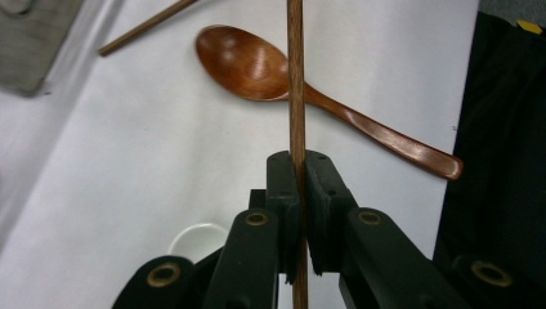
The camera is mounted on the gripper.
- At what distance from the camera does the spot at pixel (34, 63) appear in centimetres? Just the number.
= 16.5
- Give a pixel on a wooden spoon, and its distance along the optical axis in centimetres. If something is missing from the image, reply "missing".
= (251, 61), 16.8 cm
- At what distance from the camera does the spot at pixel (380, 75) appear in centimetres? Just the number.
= 19.0
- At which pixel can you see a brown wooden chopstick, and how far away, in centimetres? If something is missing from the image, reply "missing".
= (295, 77), 10.0 cm
